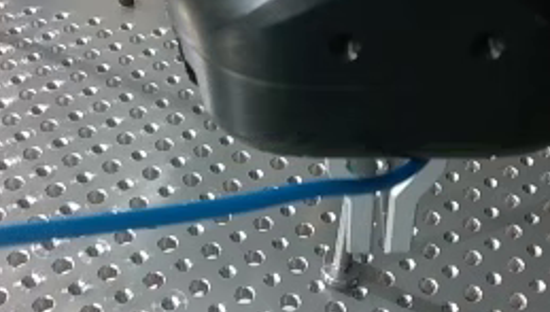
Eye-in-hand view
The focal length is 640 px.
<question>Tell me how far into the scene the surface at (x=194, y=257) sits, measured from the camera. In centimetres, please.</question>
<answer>29.3</answer>
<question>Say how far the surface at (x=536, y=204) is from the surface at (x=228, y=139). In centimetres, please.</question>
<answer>16.3</answer>
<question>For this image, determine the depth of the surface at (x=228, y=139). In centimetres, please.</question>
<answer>34.5</answer>
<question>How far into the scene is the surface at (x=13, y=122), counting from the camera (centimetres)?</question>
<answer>34.9</answer>
